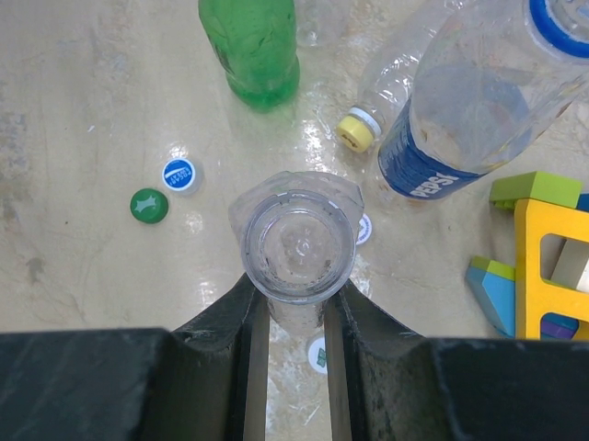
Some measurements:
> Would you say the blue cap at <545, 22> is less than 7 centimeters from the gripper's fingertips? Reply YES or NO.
NO
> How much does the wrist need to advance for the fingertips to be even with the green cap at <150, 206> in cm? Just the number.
12.5
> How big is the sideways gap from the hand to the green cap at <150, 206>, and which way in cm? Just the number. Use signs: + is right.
-12.6
